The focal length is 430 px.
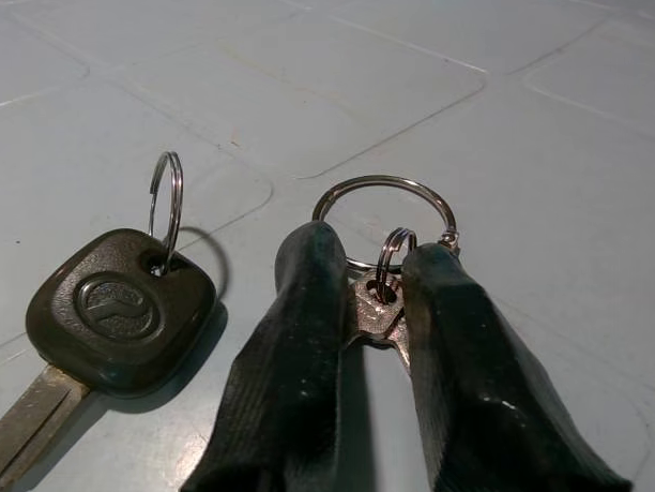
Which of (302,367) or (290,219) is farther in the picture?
(290,219)

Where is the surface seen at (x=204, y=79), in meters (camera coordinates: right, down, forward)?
(-0.050, -0.068, 0.177)

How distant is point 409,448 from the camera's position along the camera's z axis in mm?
82

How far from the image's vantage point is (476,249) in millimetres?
118

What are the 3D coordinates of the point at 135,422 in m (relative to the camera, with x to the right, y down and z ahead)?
(-0.039, 0.036, 0.087)

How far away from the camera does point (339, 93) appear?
17.0 cm

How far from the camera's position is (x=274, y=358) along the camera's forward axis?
64 millimetres

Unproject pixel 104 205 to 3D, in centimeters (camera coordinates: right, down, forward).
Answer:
(-6.7, -1.2, 12.9)

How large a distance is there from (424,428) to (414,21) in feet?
0.659

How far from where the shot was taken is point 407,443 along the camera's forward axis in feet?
0.272

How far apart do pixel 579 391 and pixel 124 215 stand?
0.410 ft

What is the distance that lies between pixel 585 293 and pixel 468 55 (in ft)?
0.424

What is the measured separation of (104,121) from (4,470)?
0.120m

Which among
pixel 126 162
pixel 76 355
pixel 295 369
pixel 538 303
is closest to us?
pixel 295 369

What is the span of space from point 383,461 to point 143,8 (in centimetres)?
24.3

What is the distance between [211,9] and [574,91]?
0.180 meters

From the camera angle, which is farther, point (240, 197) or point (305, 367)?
point (240, 197)

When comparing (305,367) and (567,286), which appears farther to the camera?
(567,286)

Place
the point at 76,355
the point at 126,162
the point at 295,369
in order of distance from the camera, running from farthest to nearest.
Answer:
the point at 126,162, the point at 76,355, the point at 295,369

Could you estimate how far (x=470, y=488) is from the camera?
0.212 ft

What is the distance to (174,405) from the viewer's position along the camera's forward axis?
0.295 feet

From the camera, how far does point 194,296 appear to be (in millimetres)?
97

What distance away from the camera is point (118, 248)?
0.096m
